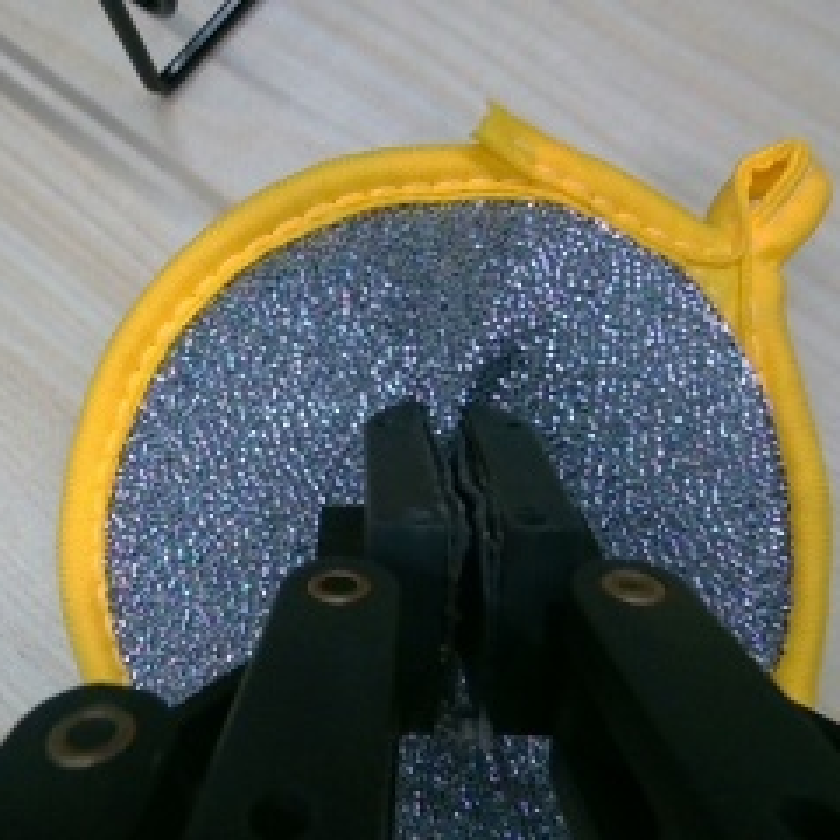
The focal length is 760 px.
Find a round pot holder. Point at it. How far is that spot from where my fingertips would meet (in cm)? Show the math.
Where the fingertips would meet: at (432, 478), depth ≈ 11.2 cm
Round pot holder: at (449, 278), depth ≈ 11.8 cm
Ahead = object depth - fingertip depth = 11.8 - 11.2 = 0.6 cm
Right of the fingertips ≈ 0.3 cm
Down from the fingertips ≈ -3.0 cm
Straight-line distance = sqrt(ahead^2 + right^2 + down^2) = sqrt(0.6^2 + 0.3^2 + (-3.0)^2) = 3.1 cm
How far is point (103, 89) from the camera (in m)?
0.174
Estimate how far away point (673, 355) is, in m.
0.119
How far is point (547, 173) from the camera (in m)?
0.125
